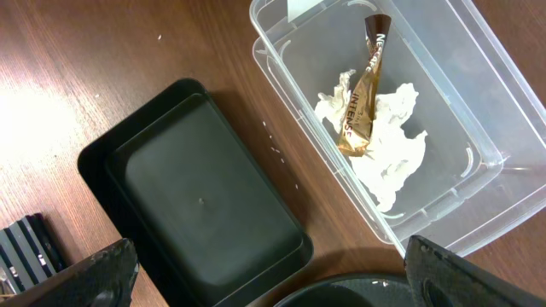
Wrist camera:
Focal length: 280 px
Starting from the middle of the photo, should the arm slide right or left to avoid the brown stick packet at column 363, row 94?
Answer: Left.
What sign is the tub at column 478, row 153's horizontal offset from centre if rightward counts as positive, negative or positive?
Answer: Positive.
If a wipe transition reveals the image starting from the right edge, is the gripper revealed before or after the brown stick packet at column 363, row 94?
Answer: After.
